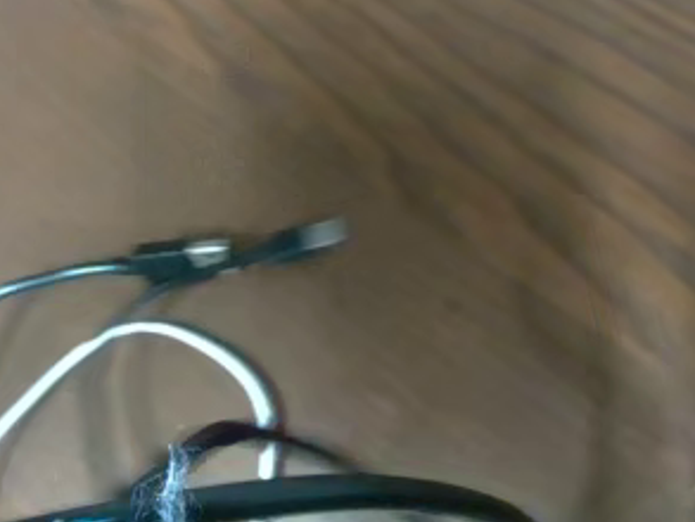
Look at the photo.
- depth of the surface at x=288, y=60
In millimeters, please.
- It's about 276 mm away.
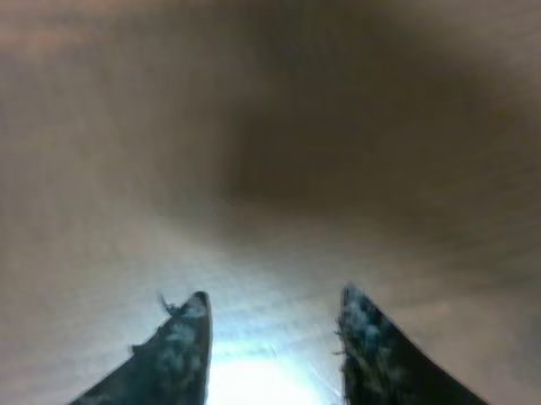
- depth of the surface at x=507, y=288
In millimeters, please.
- It's about 175 mm away.
